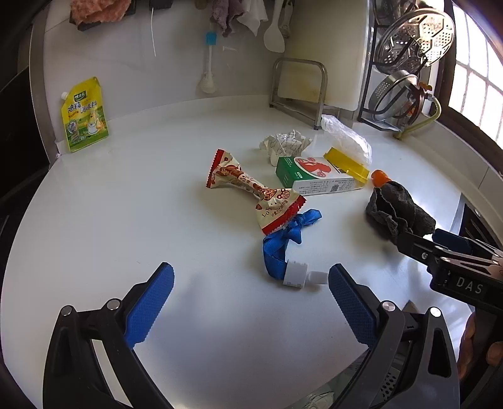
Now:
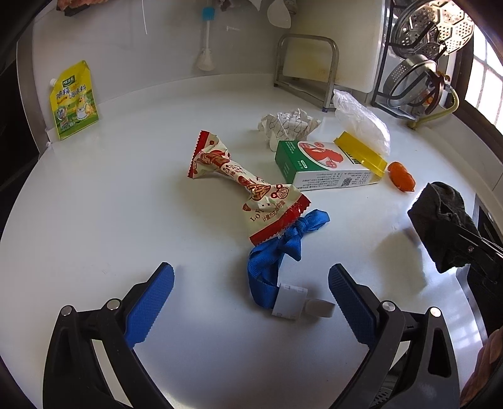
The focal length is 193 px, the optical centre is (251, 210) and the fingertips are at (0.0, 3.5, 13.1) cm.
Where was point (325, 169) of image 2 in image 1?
[317, 178]
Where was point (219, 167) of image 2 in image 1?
[236, 177]
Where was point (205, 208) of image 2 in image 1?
[223, 211]
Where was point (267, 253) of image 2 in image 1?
[276, 239]
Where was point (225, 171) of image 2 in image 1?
[242, 180]
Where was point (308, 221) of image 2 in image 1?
[305, 216]
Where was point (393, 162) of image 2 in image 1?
[376, 170]
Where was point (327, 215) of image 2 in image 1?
[319, 213]
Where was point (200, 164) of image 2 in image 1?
[218, 176]
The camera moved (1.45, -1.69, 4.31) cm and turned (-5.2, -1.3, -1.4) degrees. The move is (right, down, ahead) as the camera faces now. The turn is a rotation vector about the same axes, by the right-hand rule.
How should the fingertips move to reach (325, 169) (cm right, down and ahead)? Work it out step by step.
Match in image 1: (317, 178)
Lens distortion: small
Corrected for the turn = (317, 178) rotated by (5.2, 1.3, 1.4) degrees = (324, 161)
Shift in y = 161 − 169 = -8 px, too small to triangulate
Estimated depth ≈ 16.4 cm
Right of the camera ≈ 6.8 cm
Down from the camera ≈ -3.8 cm
Offset = (right, down, depth) − fingertips = (6.8, -3.8, 16.4) − (0.0, 3.5, 13.1) = (6.8, -7.3, 3.3) cm
Between the fingers? no
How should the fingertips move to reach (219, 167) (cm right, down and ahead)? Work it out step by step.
Match in image 1: (236, 177)
Lens distortion: small
Corrected for the turn = (236, 177) rotated by (5.2, 1.3, 1.4) degrees = (241, 158)
Shift in x = 241 − 219 = 22 px
Pixels from centre = 241 − 251 = -10 px
Depth = (focal length × move right − pixels from centre × move ahead) ÷ shift = (193 × 1.45 − (-10) × 4.31) ÷ 22 = (279.85 − (-43.1)) ÷ 22 = 322.95 ÷ 22 = 14.7 cm
Right of the camera = (x − centre x) × depth ÷ focal length = (219 − 251) × 14.7 ÷ 193 = -2.4 cm
Down from the camera = (y − centre y) × depth ÷ focal length = (167 − 210) × 14.7 ÷ 193 = -3.3 cm
Offset = (right, down, depth) − fingertips = (-2.4, -3.3, 14.7) − (0.0, 3.5, 13.1) = (-2.4, -6.8, 1.6) cm
Between the fingers? no
